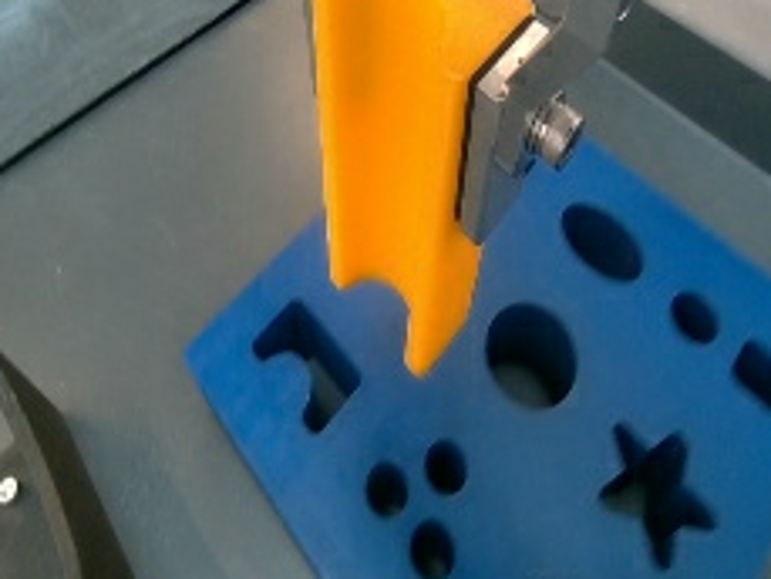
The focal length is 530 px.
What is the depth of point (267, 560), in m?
0.26
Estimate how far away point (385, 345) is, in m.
0.25
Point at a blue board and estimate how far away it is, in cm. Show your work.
Location: (607, 459)
Edges: (321, 572), (770, 281)
Apparent size = sqrt((770 - 321)^2 + (572 - 281)^2) = 535 px
Physical size ≈ 23.7 cm
Depth = focal length * physical size / apparent size = 530 * 23.7 / 535 = 23.5 cm
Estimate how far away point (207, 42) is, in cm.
43.9
